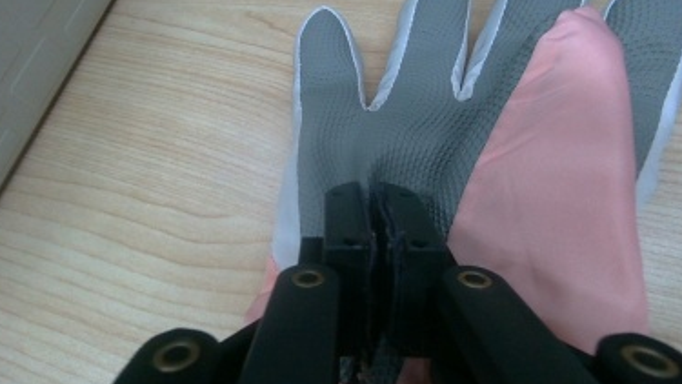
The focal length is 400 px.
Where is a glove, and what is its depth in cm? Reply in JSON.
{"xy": [521, 135], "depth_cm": 11.5}
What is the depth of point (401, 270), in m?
0.08
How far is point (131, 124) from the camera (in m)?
0.17
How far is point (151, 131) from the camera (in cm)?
16.8
